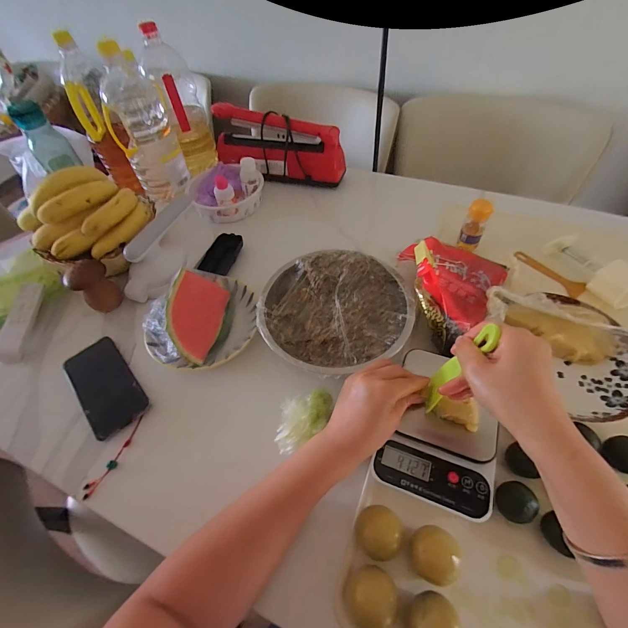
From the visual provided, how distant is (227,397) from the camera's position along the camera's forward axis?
0.484m

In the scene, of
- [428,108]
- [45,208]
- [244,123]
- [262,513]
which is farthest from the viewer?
[428,108]

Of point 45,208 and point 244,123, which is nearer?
point 45,208

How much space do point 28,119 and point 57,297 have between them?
0.292 metres

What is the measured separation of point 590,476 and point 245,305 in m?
0.447

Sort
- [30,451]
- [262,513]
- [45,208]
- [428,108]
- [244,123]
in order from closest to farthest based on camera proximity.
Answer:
[262,513] < [30,451] < [45,208] < [244,123] < [428,108]

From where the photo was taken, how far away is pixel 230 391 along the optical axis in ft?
1.590

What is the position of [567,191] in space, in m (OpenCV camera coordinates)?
(0.592, -0.286, 0.772)

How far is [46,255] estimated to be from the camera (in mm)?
542

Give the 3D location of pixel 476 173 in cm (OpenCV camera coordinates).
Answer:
(42.3, -36.5, 85.9)

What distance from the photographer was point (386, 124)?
0.768 m

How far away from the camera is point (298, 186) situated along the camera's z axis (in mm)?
733

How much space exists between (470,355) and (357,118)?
0.728 m

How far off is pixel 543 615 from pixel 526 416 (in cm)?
21.7

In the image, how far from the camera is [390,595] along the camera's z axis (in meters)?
0.307

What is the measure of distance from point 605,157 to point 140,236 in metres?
0.970

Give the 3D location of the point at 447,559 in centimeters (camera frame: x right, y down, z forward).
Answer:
(12.8, 23.5, 31.7)

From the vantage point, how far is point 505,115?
0.769 m

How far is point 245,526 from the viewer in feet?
1.017

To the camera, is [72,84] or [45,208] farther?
[72,84]

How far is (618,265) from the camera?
0.483 m

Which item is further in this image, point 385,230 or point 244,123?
point 244,123

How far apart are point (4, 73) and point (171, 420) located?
119.3 centimetres
